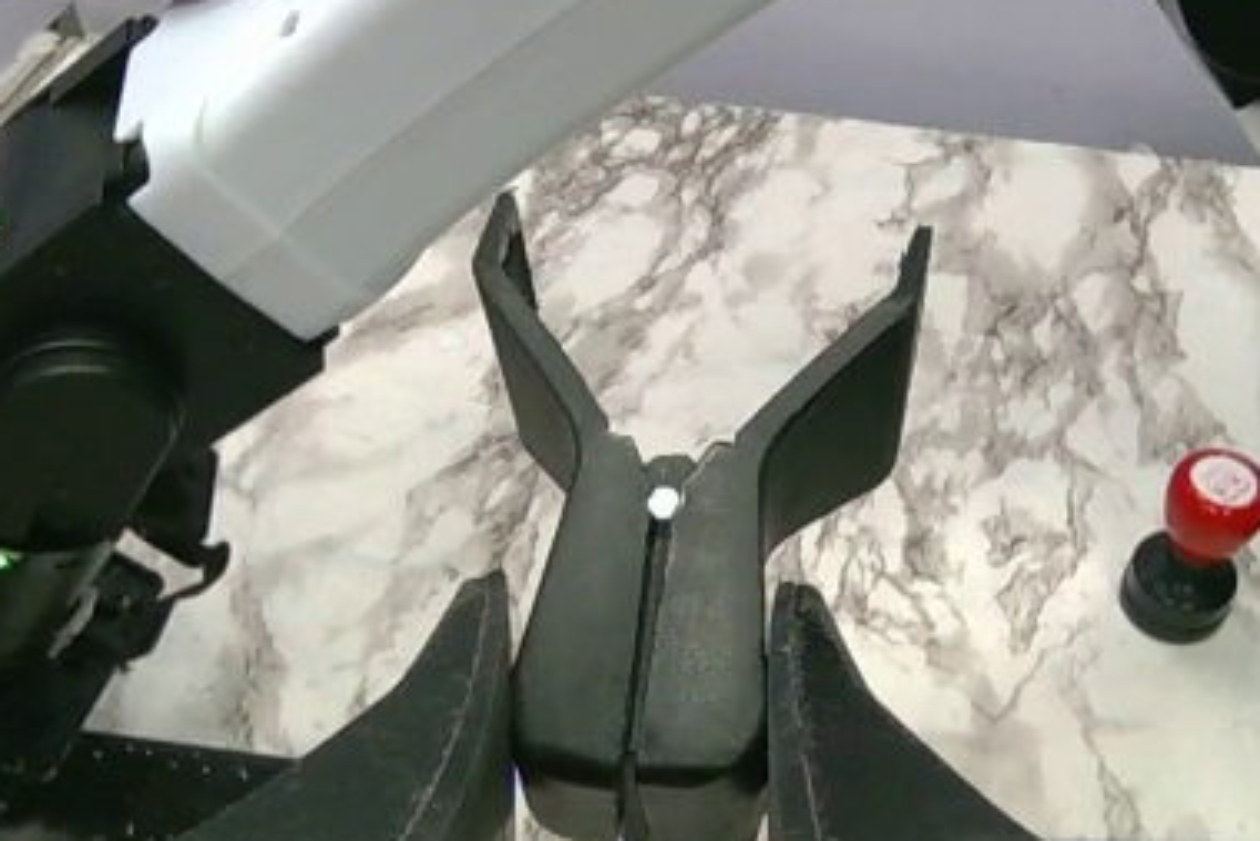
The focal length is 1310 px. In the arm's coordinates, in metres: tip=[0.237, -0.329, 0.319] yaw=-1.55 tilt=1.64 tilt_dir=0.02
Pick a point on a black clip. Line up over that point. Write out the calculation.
Black clip: at (643, 649)
Spot straight below the gripper: (656, 616)
Gap right in the image ~ 0.000 m
Gap up in the image ~ -0.013 m
Image right, in the arm's axes = (cos(yaw), sin(yaw)) = (cos(-1.55), sin(-1.55)) = (0.021, -1.000)
Image up, in the arm's axes = (-sin(yaw), cos(yaw)) = (1.000, 0.021)
Move = gap right * image right + gap up * image up = 0.000 * (0.021, -1.000) + (-0.013) * (1.000, 0.021) = (-0.013, 0.000) m
Goal = tip + move = (0.237, -0.329) + (-0.013, 0.000) = (0.224, -0.329) m
Length of the move = sqrt((-0.013)**2 + 0.000**2) = 0.013 m
Lined up to begin with (within 0.02 m)? 0.013 < 0.02, so yes
